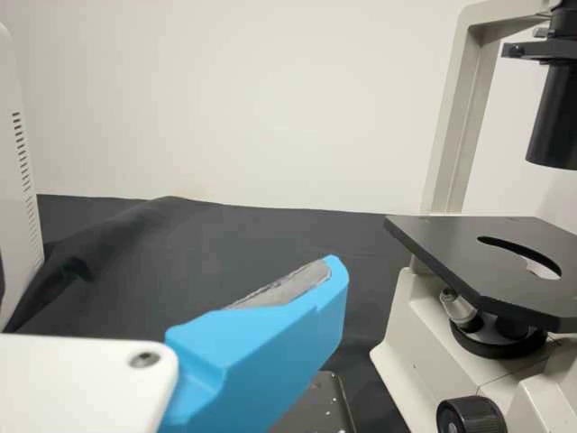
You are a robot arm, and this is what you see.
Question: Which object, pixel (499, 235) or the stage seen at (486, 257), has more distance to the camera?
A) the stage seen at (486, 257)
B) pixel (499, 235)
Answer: B

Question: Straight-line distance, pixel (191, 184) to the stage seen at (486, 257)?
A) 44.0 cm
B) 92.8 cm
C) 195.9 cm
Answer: B

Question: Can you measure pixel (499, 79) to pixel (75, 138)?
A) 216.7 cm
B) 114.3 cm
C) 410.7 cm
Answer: B

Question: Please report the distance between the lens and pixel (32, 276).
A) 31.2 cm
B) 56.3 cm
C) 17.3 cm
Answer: B

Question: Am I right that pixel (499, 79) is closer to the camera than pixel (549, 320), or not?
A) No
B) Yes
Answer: A

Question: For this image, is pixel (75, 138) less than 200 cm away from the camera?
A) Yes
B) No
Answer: A

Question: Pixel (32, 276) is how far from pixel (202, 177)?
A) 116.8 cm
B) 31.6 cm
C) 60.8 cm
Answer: C

